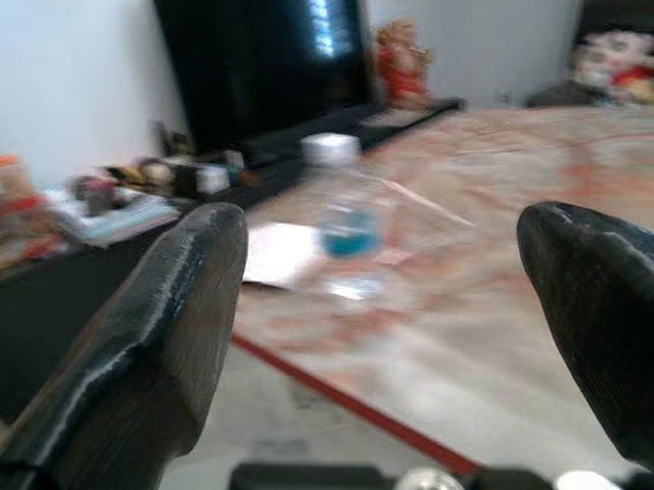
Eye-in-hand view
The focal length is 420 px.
Is the surface at (530, 236) more in the foreground than the surface at (448, 235)? Yes.
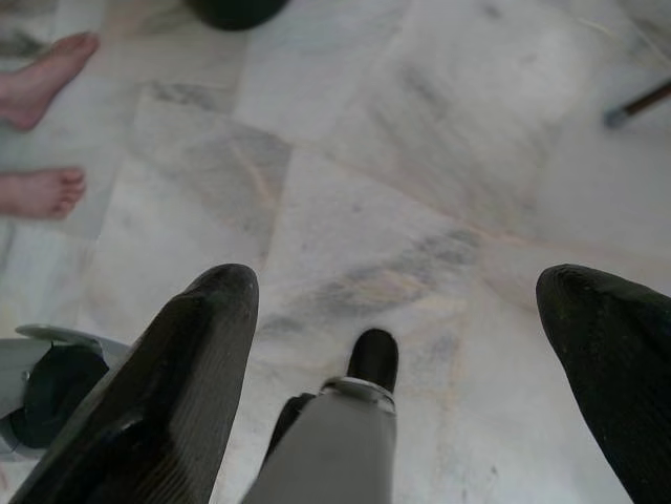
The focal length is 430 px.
Is the surface at (478, 297) more in the foreground than the surface at (135, 355)? No.
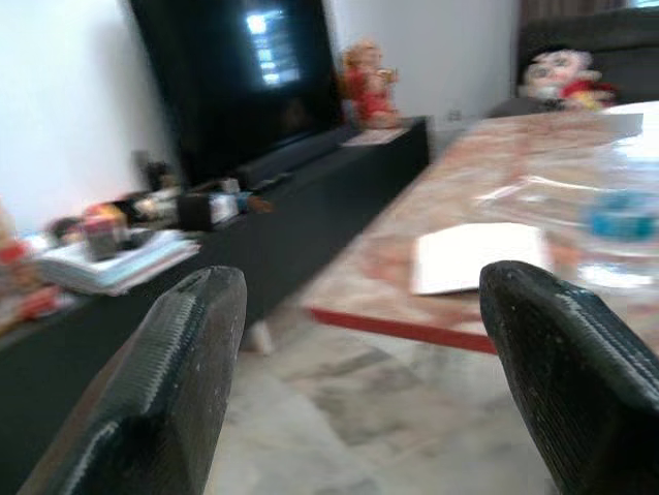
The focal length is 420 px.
Is the surface at (115, 250) more in the foreground than the surface at (578, 274)? No.
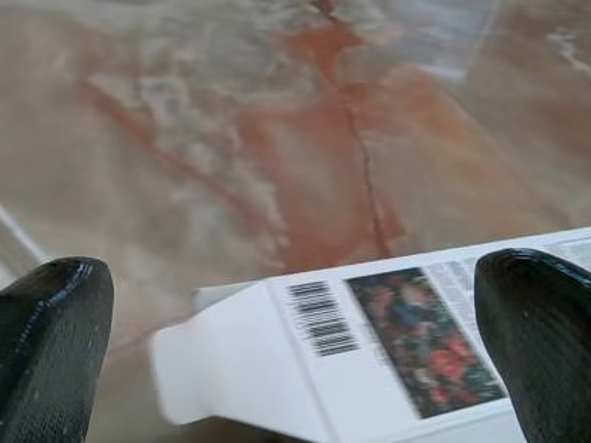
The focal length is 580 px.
Is the surface at (282, 267) more in the foreground than the surface at (32, 6)? Yes.
